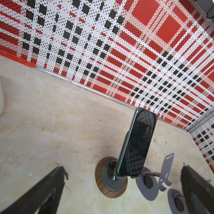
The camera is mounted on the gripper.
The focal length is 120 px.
pointing at the wooden-based stand at pixel (x=107, y=186): required horizontal and vertical move
a) right by 3.3 cm, down by 20.7 cm b) left by 3.3 cm, down by 20.7 cm c) left by 3.3 cm, up by 20.7 cm d) right by 3.3 cm, up by 20.7 cm
b
Operator check: the upright phone at pixel (x=136, y=145) left or right of TCP?
a) left b) right
b
If the end effector travels 20 cm straight along where it's pointed, does it stop short of the wooden-based stand at pixel (x=107, y=186)?
a) No b) Yes
a
Measured only along the gripper's pointing direction, how far away from the fingertips is the upright phone at pixel (x=136, y=145)?
a) 14.5 cm b) 4.2 cm c) 2.3 cm d) 7.8 cm
a
